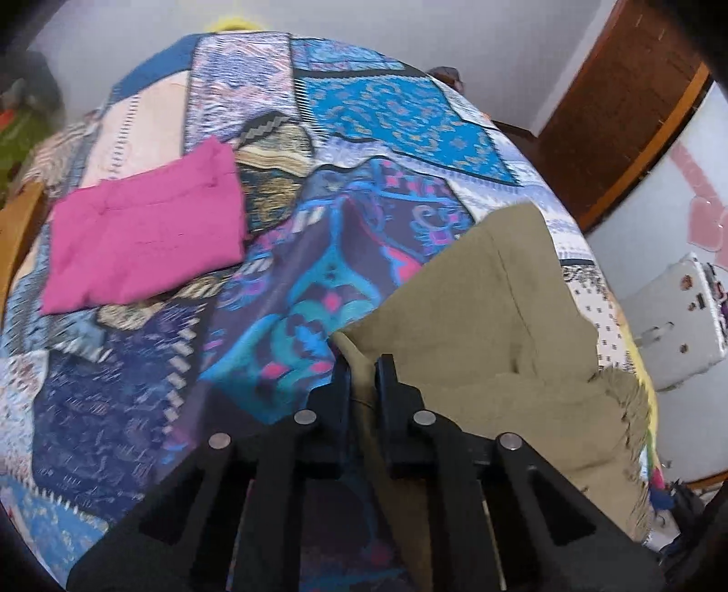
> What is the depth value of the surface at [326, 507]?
8.7cm.
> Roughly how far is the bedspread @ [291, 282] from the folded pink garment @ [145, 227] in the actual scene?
19.6cm.
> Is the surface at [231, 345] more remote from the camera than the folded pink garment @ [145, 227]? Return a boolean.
False
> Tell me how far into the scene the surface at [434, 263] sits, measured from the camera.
14.9cm.
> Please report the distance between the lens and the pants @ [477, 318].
14.5cm.
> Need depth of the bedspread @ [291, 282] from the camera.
12.3cm.
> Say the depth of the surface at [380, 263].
14.6cm.
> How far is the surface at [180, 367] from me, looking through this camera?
12.1cm.
